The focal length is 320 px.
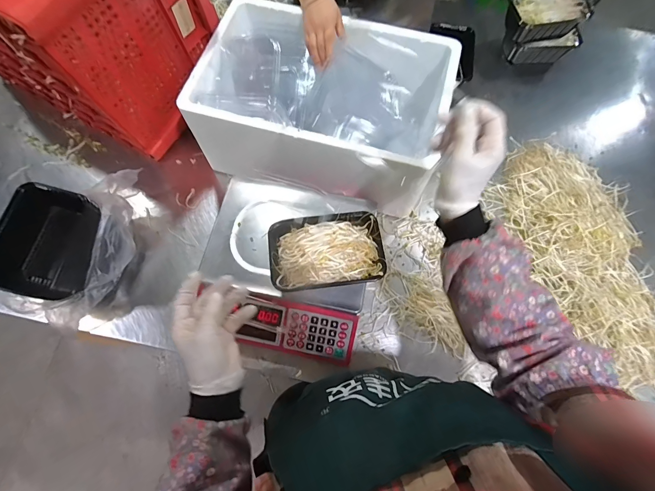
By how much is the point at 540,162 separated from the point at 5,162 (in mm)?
1268

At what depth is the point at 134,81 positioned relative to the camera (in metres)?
0.63

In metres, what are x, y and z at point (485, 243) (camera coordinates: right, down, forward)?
(0.181, -0.002, 0.366)

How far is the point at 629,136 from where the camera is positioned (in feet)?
2.86

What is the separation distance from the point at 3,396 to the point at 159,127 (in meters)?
1.46

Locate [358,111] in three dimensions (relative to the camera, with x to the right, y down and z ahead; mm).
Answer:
(74, -318, 766)

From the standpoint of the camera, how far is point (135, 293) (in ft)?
2.25

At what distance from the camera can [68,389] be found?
132.5 centimetres

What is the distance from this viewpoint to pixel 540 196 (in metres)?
0.71

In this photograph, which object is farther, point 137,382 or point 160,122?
point 137,382

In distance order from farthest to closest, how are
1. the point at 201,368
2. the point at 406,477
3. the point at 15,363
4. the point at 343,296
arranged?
the point at 15,363
the point at 343,296
the point at 201,368
the point at 406,477

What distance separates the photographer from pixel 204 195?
765 mm

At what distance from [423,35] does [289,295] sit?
580 millimetres

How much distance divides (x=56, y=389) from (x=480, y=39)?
2.03 m

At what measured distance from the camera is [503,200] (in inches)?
29.00

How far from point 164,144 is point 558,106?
1045 mm

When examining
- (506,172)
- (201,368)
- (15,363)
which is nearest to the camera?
(201,368)

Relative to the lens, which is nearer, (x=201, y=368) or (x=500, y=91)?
(x=201, y=368)

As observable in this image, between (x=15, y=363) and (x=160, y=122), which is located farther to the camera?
(x=15, y=363)

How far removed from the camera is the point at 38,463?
1.22m

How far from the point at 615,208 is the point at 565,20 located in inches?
18.41

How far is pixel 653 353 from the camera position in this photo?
62.0 cm

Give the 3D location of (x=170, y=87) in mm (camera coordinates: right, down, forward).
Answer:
(-345, -347, 709)
